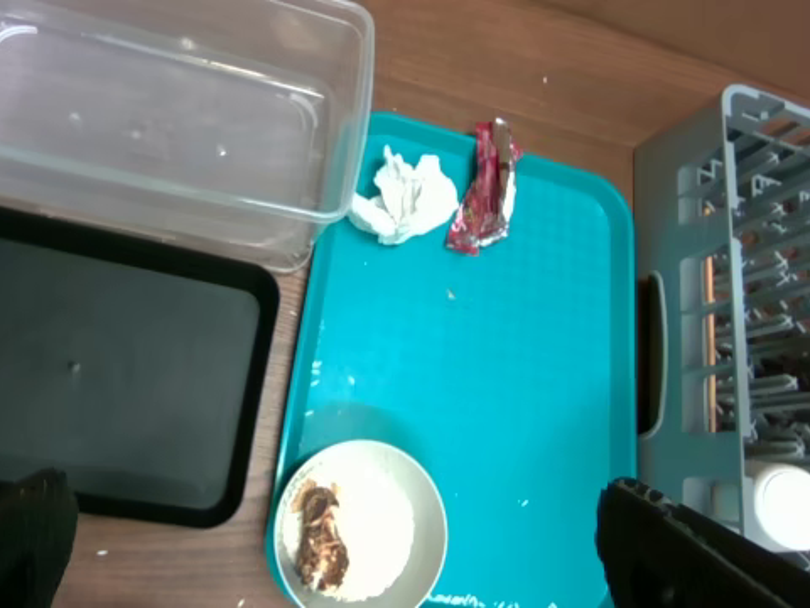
Operator: What lateral offset separates the bowl at (361, 453) from the gripper's fingertips?
Robot: 17 mm right.
Operator: Would the red-and-silver wrapper remain out ahead of the end effector after it moves 600 mm forward?
Robot: No.
Operator: To grab the teal tray at (463, 363), do I steer left or right?
Robot: Right.
Operator: Would the gripper have to move left or right to meet the red-and-silver wrapper?
Robot: Right.
Operator: Is the black tray at (43, 343) less than 200 mm from the gripper's fingertips?
Robot: No.
